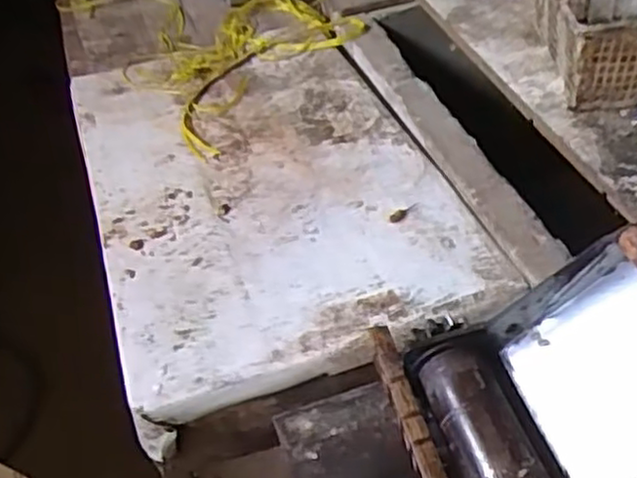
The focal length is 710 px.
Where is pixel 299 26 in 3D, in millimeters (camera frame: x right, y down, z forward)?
(-42, -479, 1591)

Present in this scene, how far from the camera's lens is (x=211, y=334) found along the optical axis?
94.2cm

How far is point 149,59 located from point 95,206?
1.579 feet

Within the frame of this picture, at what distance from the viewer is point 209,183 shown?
118.6 cm

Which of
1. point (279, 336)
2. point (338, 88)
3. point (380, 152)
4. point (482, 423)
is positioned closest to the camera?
point (482, 423)

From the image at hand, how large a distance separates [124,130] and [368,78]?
0.49 meters

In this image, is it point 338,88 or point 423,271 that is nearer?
point 423,271

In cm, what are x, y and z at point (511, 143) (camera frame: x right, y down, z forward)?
(41.8, -20.6, 151.8)

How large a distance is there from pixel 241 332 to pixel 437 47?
0.90 m

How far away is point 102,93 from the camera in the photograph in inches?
56.73

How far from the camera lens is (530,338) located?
584 millimetres

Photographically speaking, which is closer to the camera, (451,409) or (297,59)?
(451,409)

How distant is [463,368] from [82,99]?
3.673 feet

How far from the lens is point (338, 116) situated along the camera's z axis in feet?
4.27

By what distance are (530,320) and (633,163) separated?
0.61 meters

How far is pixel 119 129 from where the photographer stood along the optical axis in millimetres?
1384

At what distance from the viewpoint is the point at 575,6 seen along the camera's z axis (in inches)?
53.98

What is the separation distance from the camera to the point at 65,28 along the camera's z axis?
169.1 centimetres

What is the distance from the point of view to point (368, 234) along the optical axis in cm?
105.3

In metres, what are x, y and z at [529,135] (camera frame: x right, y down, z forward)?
(0.446, -0.220, 1.482)

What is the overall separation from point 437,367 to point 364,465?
25.0cm

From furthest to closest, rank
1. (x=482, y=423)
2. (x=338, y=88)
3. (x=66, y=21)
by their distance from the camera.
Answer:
(x=66, y=21), (x=338, y=88), (x=482, y=423)

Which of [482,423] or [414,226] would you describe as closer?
[482,423]
